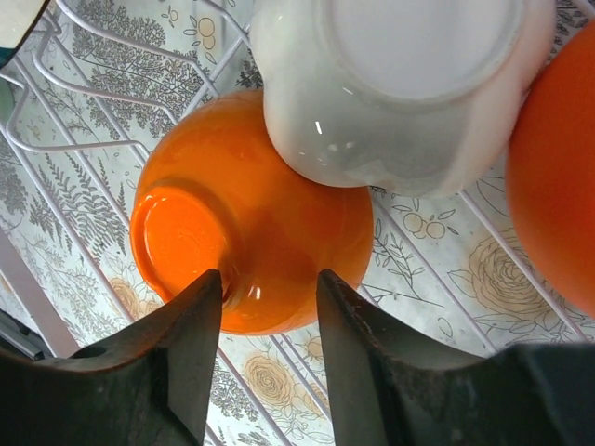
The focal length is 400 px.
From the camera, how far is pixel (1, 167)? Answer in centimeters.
~37 centimeters
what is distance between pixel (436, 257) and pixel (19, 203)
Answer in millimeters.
~384 millimeters
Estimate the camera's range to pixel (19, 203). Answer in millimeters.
~373 millimeters
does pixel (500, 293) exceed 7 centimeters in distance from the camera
yes
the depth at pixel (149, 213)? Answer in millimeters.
~157 millimeters
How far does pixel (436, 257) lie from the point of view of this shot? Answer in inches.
~8 inches
